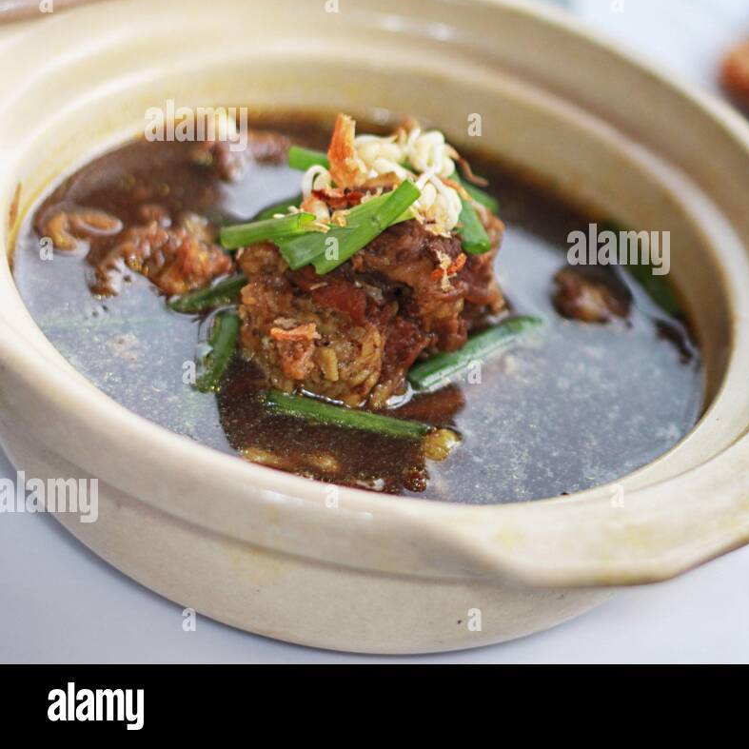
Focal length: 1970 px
The estimated depth of the beef chunk seen at (365,311) from the camera is 35.0 centimeters.
The distance between the camera and the point at (297,108) comes out to 41.5 centimeters.
The point at (458,81) lies at roughly 41.7 centimeters from the camera.
In this image, the depth of the point at (657,285) is roughly 39.9 centimeters.
The distance between the camera and the point at (50,571) comes out to 34.0 centimeters.
The actual distance between the point at (297,108) and the beef chunk seen at (365,311) is close to 8.1 centimeters.
